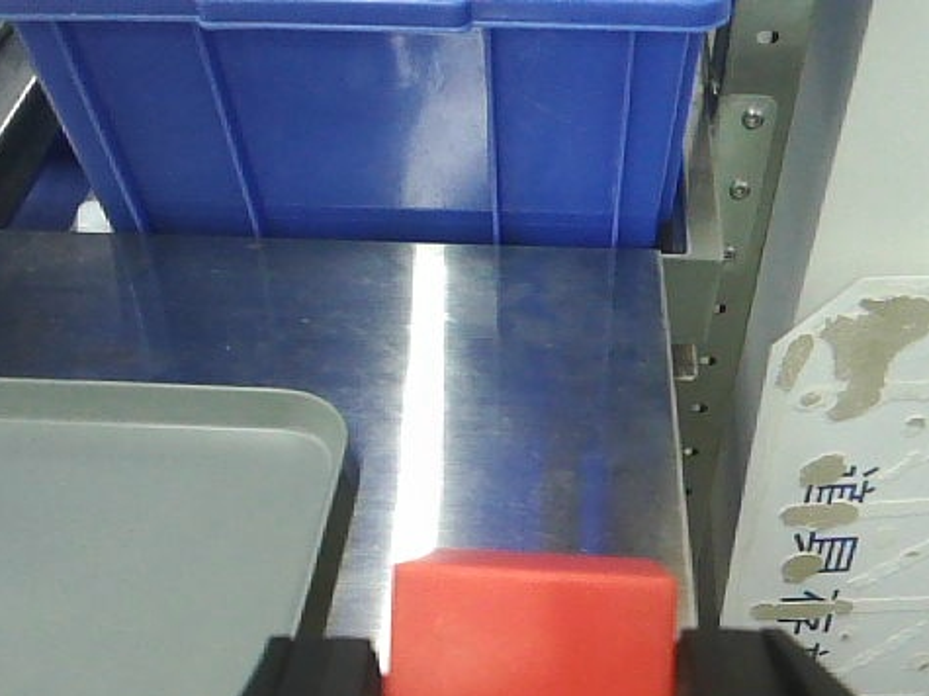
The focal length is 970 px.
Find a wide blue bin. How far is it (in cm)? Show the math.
Location: (499, 122)
Edges: (63, 123), (683, 123)
Apparent size = 683 − 63 = 620 px
Real size ≈ 32.0 cm
Depth = focal length × real size / apparent size = 970 × 32.0 / 620 = 50.1 cm
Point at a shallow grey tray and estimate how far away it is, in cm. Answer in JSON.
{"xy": [108, 542], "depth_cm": 37.2}
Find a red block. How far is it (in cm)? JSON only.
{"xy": [530, 659], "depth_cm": 10.9}
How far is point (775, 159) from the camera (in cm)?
64.8
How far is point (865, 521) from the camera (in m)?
0.959
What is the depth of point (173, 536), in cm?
37.5
